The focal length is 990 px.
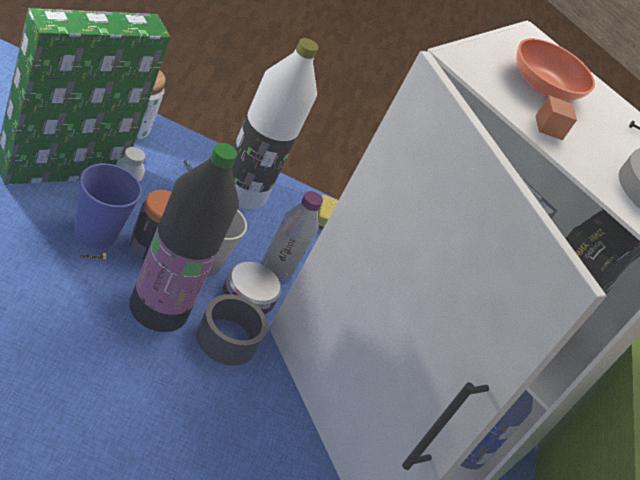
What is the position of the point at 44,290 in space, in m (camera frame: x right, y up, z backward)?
(-0.383, -0.070, -1.378)

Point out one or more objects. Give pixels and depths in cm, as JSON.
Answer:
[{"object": "box", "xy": [78, 92], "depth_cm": 141.4}, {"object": "bottle", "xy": [293, 237], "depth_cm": 149.2}]

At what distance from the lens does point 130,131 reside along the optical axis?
152.2cm

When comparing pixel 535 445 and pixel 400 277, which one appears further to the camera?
pixel 535 445

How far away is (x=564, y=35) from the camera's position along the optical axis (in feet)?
14.647

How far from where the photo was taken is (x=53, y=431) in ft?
4.037

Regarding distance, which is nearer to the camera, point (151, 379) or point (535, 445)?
point (151, 379)

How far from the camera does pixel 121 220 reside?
143.1 cm

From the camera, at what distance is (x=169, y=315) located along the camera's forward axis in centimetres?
138.2

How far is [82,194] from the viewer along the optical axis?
1403mm

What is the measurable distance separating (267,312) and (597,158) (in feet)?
1.895

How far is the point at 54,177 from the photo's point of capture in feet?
4.995

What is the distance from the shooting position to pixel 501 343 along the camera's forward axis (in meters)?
1.063

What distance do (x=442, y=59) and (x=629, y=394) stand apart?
20.28 inches

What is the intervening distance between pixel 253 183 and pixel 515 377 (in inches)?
27.33

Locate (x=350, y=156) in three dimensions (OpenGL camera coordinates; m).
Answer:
(0.098, 0.269, -3.190)

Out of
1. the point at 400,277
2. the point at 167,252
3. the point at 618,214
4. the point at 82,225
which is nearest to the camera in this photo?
the point at 618,214

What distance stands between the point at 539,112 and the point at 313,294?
1.366 feet
